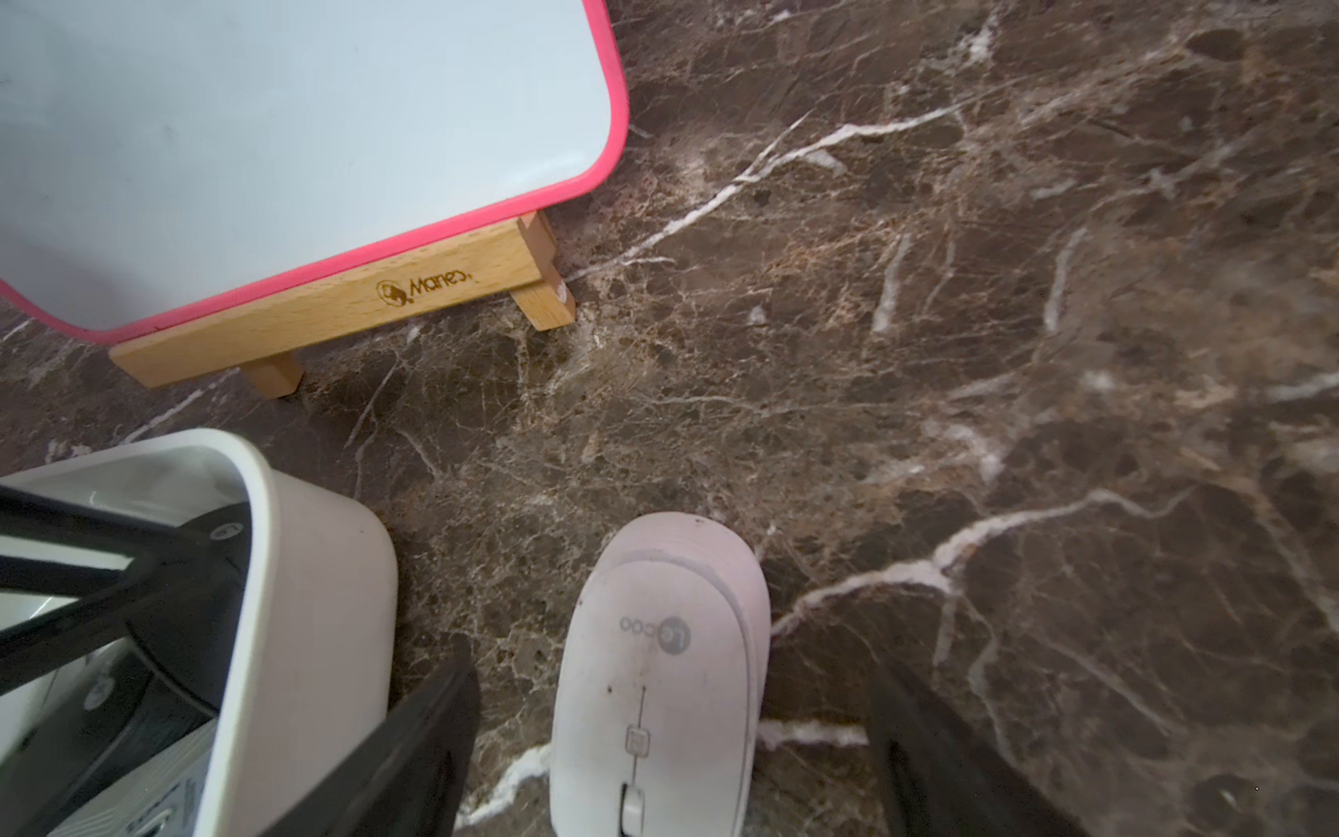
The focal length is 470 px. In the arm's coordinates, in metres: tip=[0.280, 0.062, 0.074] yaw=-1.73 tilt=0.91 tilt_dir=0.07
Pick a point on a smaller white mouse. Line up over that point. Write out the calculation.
Smaller white mouse: at (662, 672)
Going straight down, the gripper lands at: (701, 677)
Error right in the image ≈ -0.010 m
Error up in the image ≈ 0.000 m
Image right, in the arm's axes = (cos(yaw), sin(yaw)) = (cos(-1.73), sin(-1.73)) = (-0.159, -0.987)
Image up, in the arm's axes = (-sin(yaw), cos(yaw)) = (0.987, -0.159)
Move = error right * image right + error up * image up = -0.010 * (-0.159, -0.987) + 0.000 * (0.987, -0.159) = (0.002, 0.010) m
Target = tip + move = (0.280, 0.062) + (0.002, 0.010) = (0.282, 0.072) m
Length of the move = sqrt(0.002^2 + 0.010^2) = 0.010 m
Lined up to begin with (within 0.02 m)? 0.010 < 0.02, so yes
